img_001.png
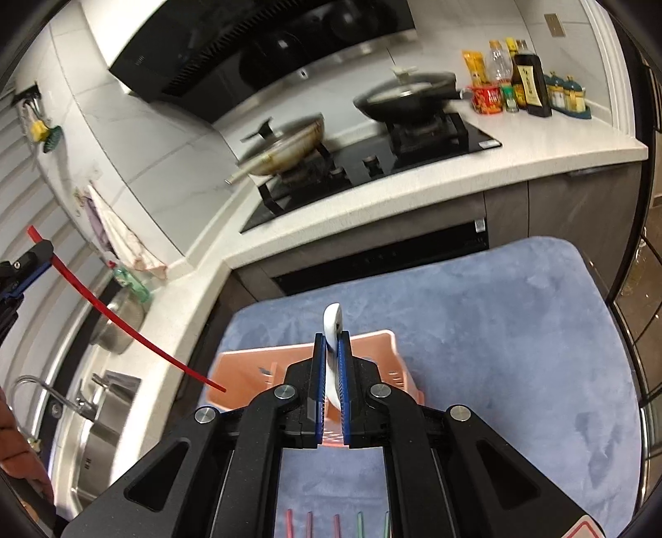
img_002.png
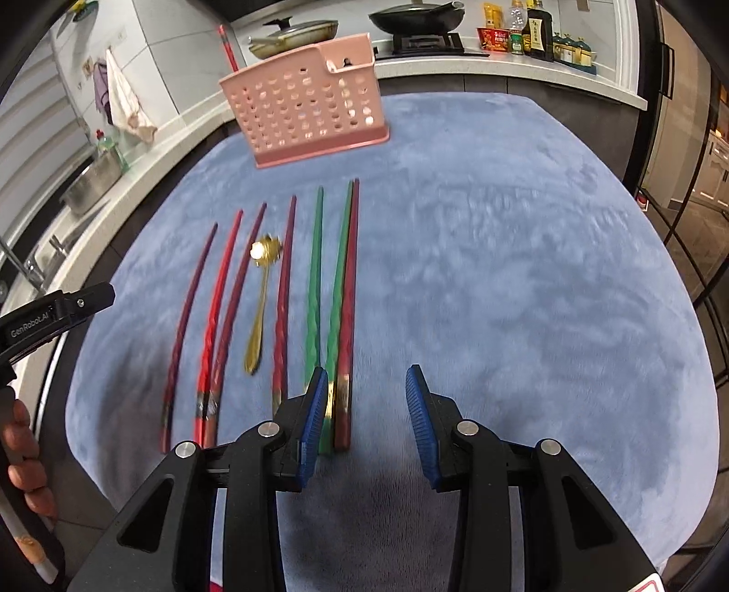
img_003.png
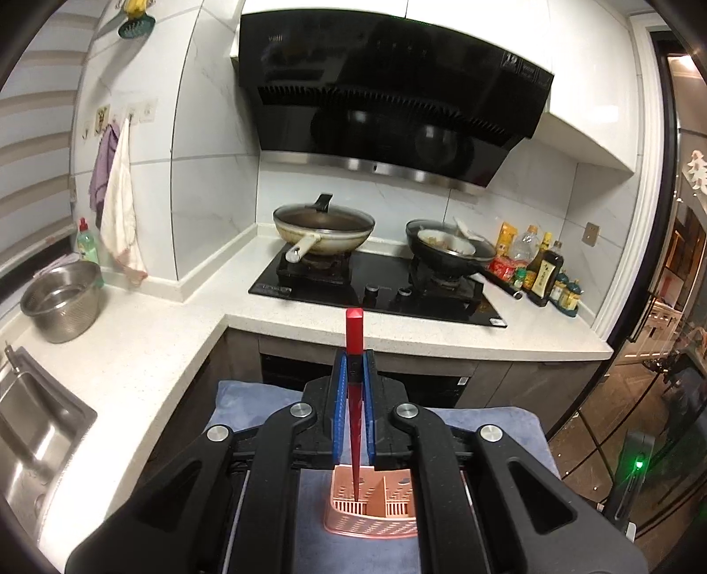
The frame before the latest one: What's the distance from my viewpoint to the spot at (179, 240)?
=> About 285 millimeters
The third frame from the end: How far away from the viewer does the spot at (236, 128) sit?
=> About 924 millimeters
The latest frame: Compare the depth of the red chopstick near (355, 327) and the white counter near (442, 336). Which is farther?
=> The white counter
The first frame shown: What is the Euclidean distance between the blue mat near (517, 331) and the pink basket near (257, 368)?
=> About 312 millimeters
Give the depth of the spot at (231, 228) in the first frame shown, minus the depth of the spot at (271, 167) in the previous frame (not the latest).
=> 488 millimeters
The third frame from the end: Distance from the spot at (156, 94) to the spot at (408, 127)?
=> About 836 millimeters
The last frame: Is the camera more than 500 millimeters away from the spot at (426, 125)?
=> Yes
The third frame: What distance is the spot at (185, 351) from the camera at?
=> About 457 millimeters
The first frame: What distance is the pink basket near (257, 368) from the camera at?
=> About 259 millimeters
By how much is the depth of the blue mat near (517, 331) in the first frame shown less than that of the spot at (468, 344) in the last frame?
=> 381 millimeters
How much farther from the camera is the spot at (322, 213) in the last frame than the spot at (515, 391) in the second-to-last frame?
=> 654 millimeters
